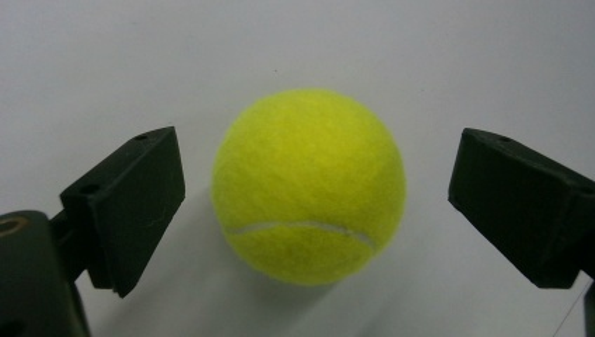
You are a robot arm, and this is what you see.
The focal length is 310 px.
10 cm wide hole, the tennis ball near x=309, y=186 pass or not
1) No
2) Yes
=> 2)
